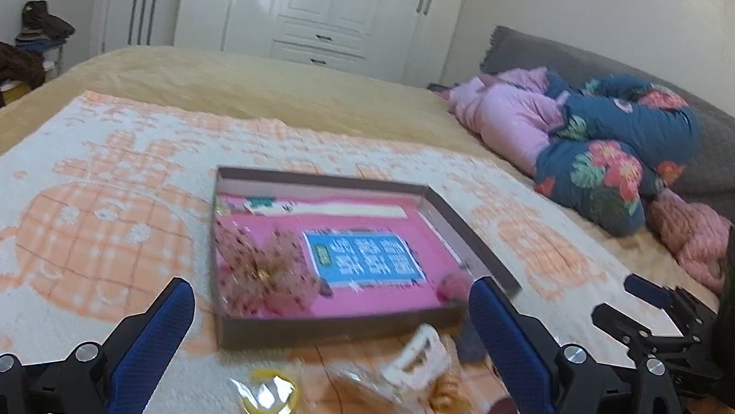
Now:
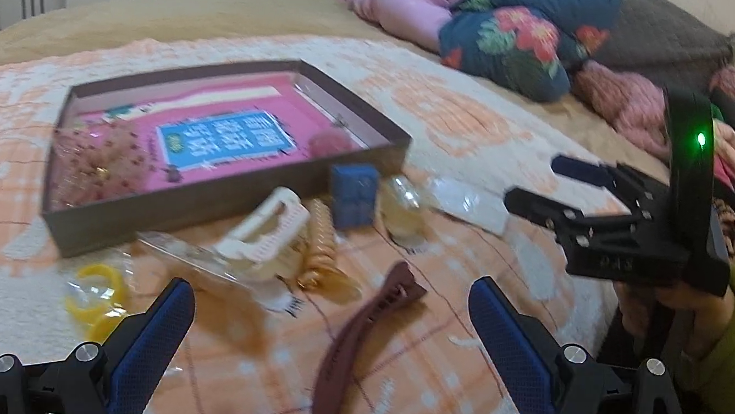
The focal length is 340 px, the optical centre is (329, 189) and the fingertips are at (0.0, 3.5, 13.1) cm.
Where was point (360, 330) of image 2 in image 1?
out of view
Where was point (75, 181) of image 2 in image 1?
[242, 282]
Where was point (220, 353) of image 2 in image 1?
out of view
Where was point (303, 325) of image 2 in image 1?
out of view
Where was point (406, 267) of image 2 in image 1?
[510, 402]
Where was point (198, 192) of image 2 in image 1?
[360, 321]
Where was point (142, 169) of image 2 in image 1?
[308, 286]
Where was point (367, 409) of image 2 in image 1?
out of view
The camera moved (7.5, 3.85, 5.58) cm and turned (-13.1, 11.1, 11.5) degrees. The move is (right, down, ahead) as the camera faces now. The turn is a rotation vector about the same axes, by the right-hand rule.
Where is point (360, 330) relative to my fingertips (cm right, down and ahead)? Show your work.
In image 1: out of view, so can't triangulate
Depth by eye ≈ 16.1 cm
Right of the camera ≈ 1.6 cm
Down from the camera ≈ 7.1 cm
Offset = (right, down, depth) - fingertips = (1.6, 7.1, 16.1) - (0.0, 3.5, 13.1) = (1.6, 3.6, 3.0) cm
Between the fingers? no
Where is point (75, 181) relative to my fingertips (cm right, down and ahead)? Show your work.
In image 1: (242, 282)
Lens distortion: too large to triangulate
Depth by eye ≈ 19.2 cm
Right of the camera ≈ -18.1 cm
Down from the camera ≈ -0.5 cm
Offset = (right, down, depth) - fingertips = (-18.1, -0.5, 19.2) - (0.0, 3.5, 13.1) = (-18.1, -4.0, 6.1) cm
Between the fingers? no
